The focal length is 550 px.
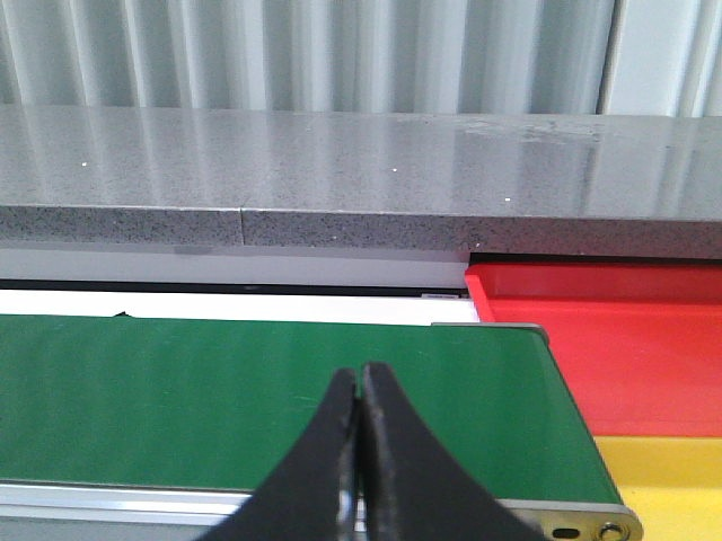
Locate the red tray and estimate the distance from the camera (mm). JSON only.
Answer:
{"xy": [632, 339], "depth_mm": 489}

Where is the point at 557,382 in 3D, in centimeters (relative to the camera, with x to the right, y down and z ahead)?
(11.7, 7.3, 32.5)

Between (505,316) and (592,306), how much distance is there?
91mm

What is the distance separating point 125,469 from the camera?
0.262 meters

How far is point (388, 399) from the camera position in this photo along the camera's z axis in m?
0.096

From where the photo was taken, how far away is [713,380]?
0.431 metres

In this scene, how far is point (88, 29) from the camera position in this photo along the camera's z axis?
0.959 metres

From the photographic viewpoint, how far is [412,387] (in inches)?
12.54

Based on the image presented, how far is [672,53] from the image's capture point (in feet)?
3.081

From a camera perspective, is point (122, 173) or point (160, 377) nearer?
point (160, 377)

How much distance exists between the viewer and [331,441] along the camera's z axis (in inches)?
3.28

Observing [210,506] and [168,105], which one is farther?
[168,105]

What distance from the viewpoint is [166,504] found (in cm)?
25.1

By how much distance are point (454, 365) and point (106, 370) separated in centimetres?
20.7

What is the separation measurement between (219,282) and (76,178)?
0.202 m

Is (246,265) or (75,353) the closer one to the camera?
(75,353)

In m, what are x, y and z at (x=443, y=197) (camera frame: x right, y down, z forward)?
(0.088, -0.061, 0.566)

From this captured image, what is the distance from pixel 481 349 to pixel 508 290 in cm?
21.9
